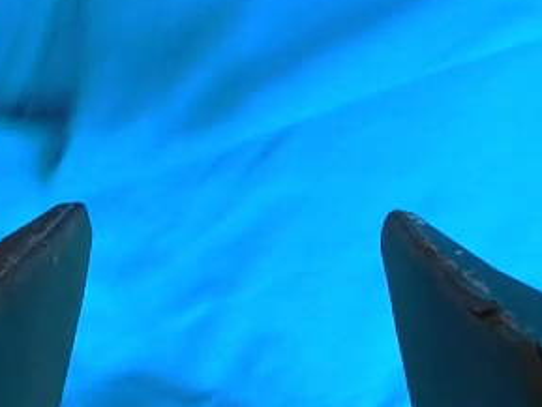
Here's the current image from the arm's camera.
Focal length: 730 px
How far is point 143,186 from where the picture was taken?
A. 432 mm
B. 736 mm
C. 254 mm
C.
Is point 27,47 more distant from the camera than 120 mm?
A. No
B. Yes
B.
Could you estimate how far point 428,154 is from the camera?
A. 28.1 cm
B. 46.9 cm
A.
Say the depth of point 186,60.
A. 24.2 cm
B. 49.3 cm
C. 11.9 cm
A.
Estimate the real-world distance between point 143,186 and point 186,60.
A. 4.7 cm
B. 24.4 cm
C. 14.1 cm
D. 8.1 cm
A.
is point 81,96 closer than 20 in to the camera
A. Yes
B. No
A.
